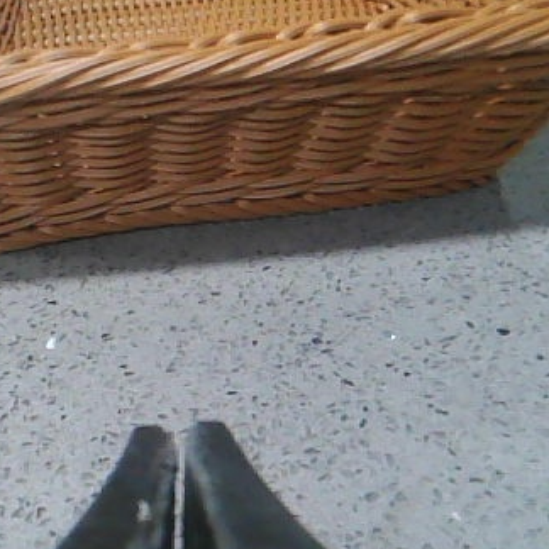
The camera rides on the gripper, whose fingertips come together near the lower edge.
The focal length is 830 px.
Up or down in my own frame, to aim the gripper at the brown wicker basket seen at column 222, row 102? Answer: Up
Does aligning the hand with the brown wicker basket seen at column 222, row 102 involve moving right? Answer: Yes
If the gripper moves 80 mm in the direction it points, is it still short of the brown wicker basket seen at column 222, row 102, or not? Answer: Yes
